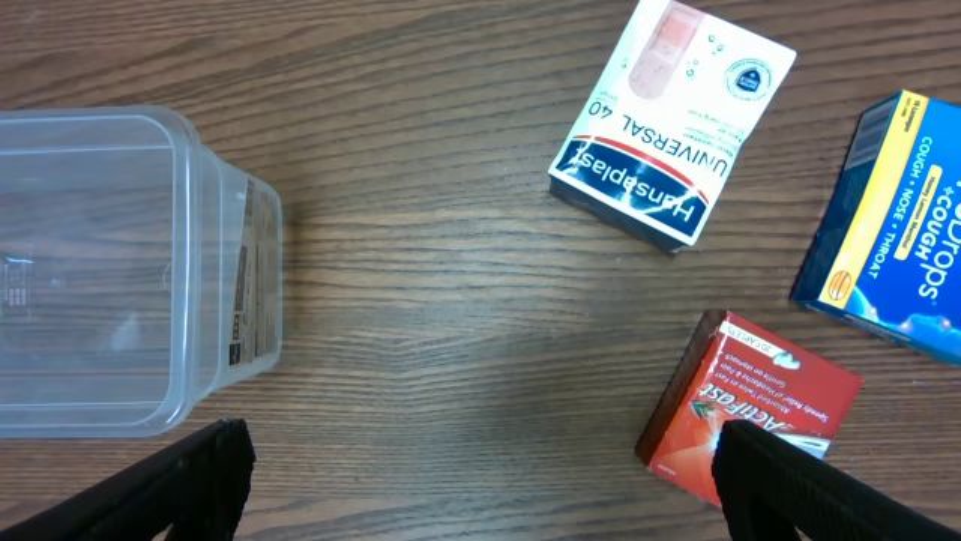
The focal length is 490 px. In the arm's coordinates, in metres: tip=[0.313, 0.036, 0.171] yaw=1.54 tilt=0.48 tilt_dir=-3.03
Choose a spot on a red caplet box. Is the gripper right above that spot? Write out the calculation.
Red caplet box: pixel (753, 377)
Where the gripper would land: (501, 344)
Gap right in the image ≈ 0.120 m
Gap up in the image ≈ -0.011 m
Image right, in the arm's axes = (cos(yaw), sin(yaw)) = (cos(1.54), sin(1.54)) = (0.031, 1.000)
Image up, in the arm's axes = (-sin(yaw), cos(yaw)) = (-1.000, 0.031)
Move = gap right × image right + gap up × image up = 0.120 × (0.031, 1.000) + (-0.011) × (-1.000, 0.031) = (0.015, 0.120) m
New position = tip + move = (0.313, 0.036) + (0.015, 0.120) = (0.328, 0.156) m
Distance to move = √(0.015² + 0.120²) = 0.121 m
Lined up (within 0.02 m)? 0.121 ≥ 0.02, so no
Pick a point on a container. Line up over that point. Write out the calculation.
Container: pixel (141, 323)
Where the gripper would land: (501, 344)
Gap right in the image ≈ -0.221 m
Gap up in the image ≈ 0.009 m
Image right, in the arm's axes = (cos(yaw), sin(yaw)) = (cos(1.54), sin(1.54)) = (0.031, 1.000)
Image up, in the arm's axes = (-sin(yaw), cos(yaw)) = (-1.000, 0.031)
Move = gap right × image right + gap up × image up = -0.221 × (0.031, 1.000) + 0.009 × (-1.000, 0.031) = (-0.016, -0.221) m
New position = tip + move = (0.313, 0.036) + (-0.016, -0.221) = (0.297, -0.185) m
Distance to move = √((-0.016)² + (-0.221)²) = 0.222 m
Lined up already (within 0.02 m)? 0.222 ≥ 0.02, so no
